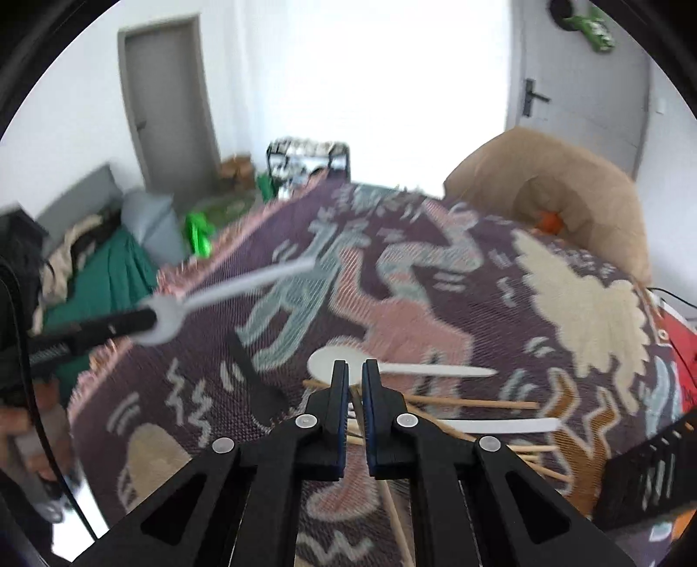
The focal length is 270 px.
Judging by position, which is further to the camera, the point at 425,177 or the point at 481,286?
the point at 425,177

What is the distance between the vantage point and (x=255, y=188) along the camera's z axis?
2.295 meters

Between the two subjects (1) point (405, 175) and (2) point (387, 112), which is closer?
(2) point (387, 112)

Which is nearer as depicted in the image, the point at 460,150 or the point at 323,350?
the point at 323,350

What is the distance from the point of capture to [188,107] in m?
1.554

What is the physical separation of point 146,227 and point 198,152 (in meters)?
1.319

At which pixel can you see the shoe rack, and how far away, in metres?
[306, 159], 1.751 metres

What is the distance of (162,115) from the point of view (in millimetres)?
1399

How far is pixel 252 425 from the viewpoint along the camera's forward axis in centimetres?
18.0

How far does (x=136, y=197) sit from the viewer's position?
1.180 meters

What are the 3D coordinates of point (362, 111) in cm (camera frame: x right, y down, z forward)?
(6.2, -123.3, 143.7)

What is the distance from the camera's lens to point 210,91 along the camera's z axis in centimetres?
163.6

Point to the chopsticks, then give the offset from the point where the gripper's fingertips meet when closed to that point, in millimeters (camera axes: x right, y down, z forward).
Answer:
[475, 403], offset (94, 43, 54)

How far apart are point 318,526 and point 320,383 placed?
0.110 metres

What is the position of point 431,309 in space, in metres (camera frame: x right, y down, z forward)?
(0.077, 0.008, 0.257)

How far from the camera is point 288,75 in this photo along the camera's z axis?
56.04 inches

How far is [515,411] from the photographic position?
0.175m

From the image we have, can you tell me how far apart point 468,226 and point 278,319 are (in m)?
0.301

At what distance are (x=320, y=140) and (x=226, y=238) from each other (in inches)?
69.77
